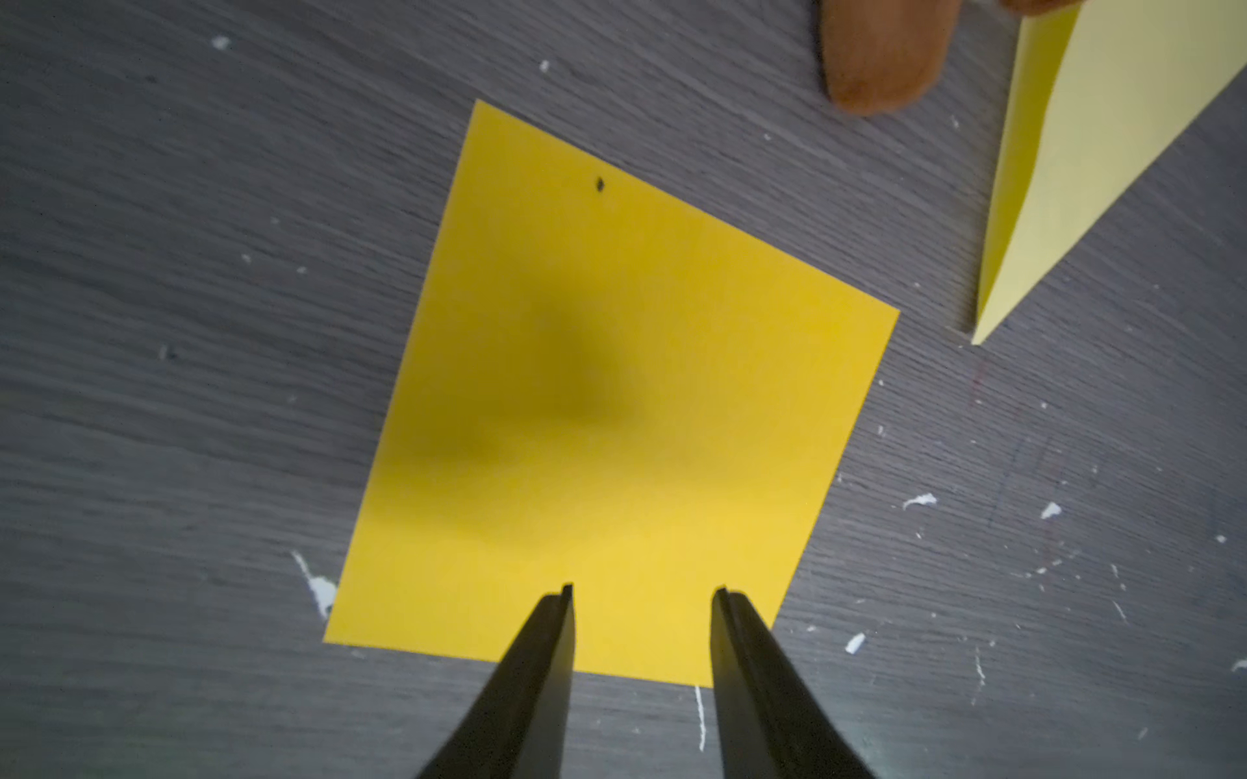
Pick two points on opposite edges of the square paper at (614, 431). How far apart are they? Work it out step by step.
Real size ≈ 14.4 cm
Edges: (399, 370), (827, 492)
Size in pixels = √((827 − 399)² + (492 − 370)²) = 445 px
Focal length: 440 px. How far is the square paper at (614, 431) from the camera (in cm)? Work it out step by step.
Distance from the camera = focal length × real size ÷ size in pixels = 440 × 14.4 ÷ 445 = 14.2 cm
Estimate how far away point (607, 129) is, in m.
0.116
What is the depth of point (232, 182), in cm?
9.8
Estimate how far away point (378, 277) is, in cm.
10.9
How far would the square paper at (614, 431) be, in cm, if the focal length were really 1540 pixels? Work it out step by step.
Distance from the camera = focal length × real size ÷ size in pixels = 1540 × 14.4 ÷ 445 = 49.8 cm
